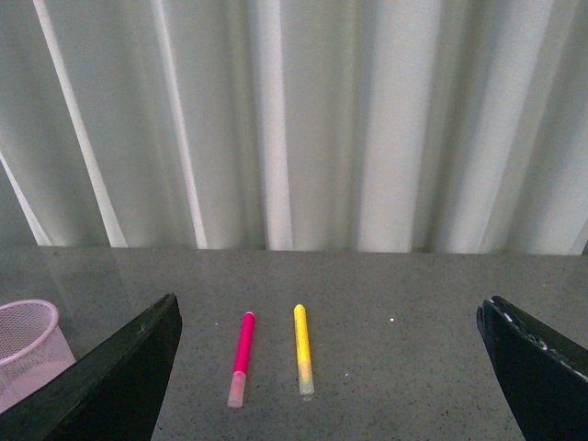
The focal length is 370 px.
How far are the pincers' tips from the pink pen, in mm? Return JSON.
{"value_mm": 360}
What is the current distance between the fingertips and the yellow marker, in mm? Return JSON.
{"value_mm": 367}
